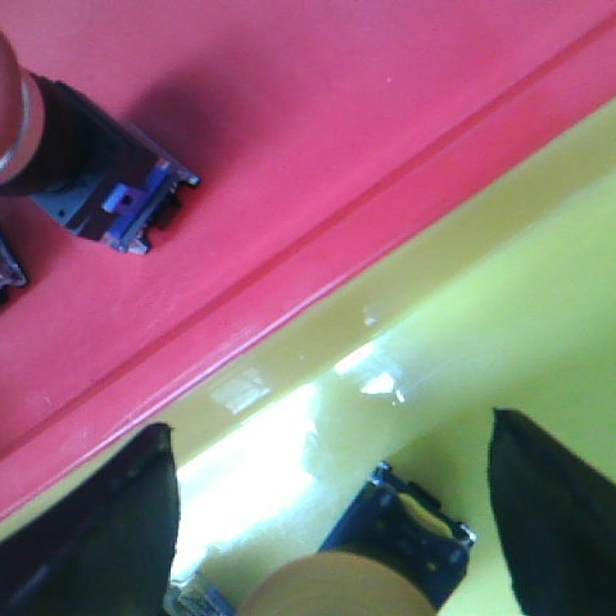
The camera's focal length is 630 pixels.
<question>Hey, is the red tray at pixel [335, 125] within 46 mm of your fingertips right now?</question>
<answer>no</answer>
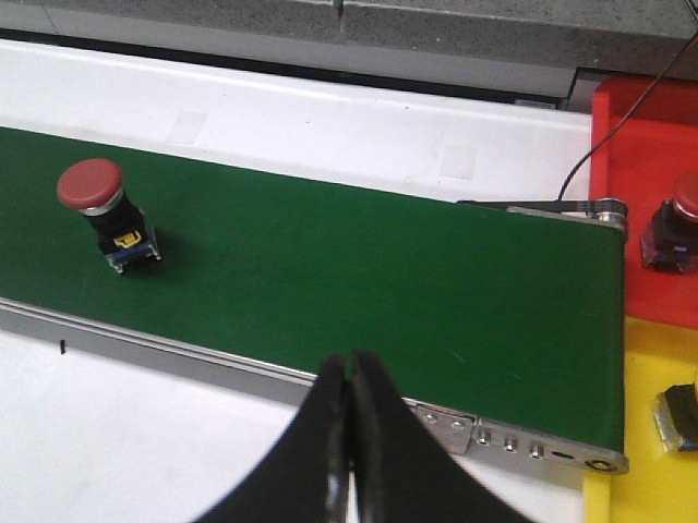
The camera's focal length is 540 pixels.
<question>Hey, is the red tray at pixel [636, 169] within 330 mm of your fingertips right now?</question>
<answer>no</answer>
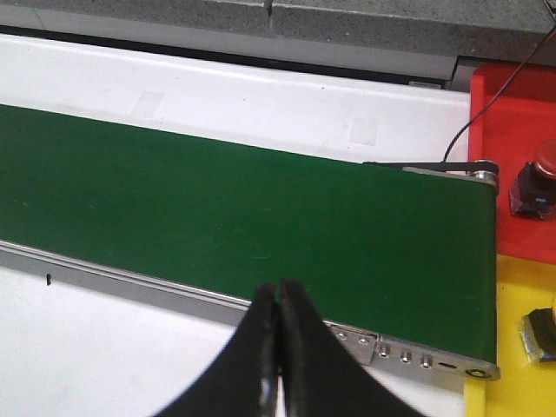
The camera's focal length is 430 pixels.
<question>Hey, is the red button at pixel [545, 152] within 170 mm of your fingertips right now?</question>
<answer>no</answer>
